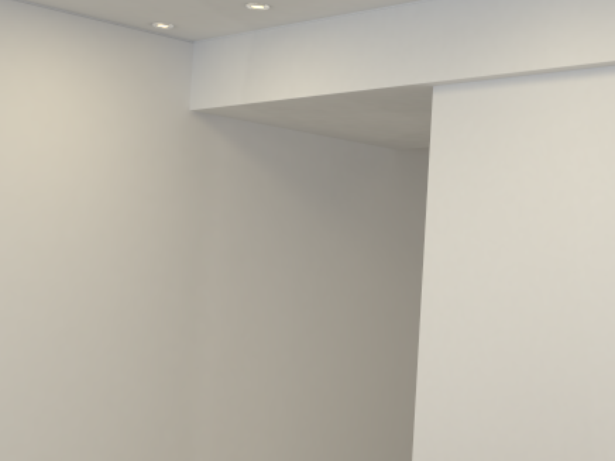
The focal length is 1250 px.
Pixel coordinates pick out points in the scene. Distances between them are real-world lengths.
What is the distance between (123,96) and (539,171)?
2.73 metres

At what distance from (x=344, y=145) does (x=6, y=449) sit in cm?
316

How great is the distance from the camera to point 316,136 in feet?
27.8

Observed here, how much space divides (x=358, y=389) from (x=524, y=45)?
356 centimetres

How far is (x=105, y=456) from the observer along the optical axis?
7.32 m

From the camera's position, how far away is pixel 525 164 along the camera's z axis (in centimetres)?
591

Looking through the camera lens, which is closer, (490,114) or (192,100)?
(490,114)

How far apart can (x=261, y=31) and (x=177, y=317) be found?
1816mm

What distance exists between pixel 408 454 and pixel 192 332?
2.22m

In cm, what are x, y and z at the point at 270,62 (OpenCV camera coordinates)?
(-21, -97, 721)

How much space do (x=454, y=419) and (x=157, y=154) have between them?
103 inches

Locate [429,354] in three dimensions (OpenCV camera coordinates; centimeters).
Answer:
(61, 62, 624)

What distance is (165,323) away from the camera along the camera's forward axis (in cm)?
761

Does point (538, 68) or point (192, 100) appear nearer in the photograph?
point (538, 68)

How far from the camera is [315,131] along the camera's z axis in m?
8.33

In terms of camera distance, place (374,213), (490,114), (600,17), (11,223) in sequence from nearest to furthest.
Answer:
1. (600,17)
2. (490,114)
3. (11,223)
4. (374,213)

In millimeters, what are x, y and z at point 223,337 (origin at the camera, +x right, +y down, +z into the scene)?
(-530, 679, 7918)

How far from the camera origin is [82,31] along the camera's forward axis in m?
7.22

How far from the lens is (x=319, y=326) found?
8483mm

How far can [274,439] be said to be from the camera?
8.20m

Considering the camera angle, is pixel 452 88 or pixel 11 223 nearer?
pixel 452 88

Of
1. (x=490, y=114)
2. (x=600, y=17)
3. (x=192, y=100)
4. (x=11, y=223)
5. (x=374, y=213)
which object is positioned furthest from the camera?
(x=374, y=213)

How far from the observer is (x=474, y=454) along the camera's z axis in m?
5.98
